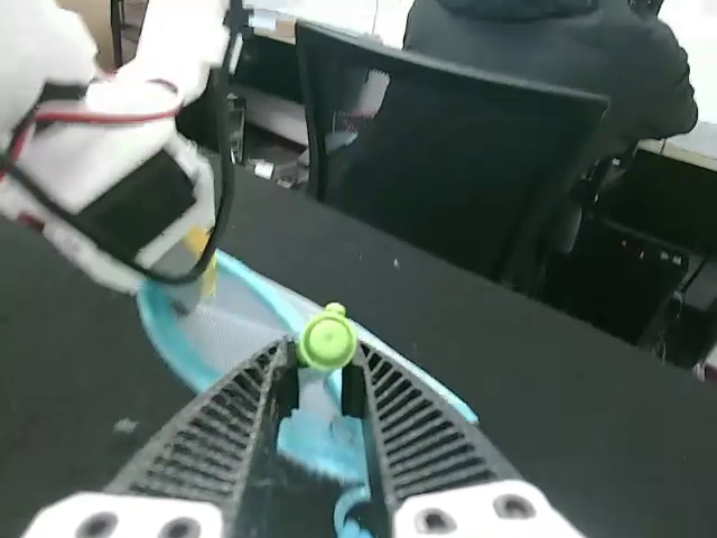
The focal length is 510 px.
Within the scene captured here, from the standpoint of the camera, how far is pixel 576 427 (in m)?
0.341

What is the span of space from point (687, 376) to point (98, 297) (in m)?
0.459

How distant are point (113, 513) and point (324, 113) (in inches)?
29.48

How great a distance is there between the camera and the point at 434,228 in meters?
0.766

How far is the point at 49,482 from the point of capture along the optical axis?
0.855 ft

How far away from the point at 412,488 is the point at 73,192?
0.120 meters

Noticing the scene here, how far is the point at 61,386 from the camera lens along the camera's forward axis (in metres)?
0.310

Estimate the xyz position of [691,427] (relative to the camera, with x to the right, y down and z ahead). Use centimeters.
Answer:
(23.8, 11.4, 35.6)

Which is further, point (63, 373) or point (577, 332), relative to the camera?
point (577, 332)

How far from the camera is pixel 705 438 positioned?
349 millimetres

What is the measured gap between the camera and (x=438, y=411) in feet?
0.326

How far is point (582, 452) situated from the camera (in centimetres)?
32.6

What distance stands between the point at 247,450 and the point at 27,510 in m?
0.228

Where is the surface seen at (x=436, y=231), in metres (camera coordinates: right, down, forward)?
(0.127, -0.050, 0.766)

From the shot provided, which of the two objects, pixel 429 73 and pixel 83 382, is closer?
pixel 83 382

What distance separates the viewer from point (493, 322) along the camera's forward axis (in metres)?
0.424

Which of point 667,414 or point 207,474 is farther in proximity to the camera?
point 667,414

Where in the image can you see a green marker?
[326,335]
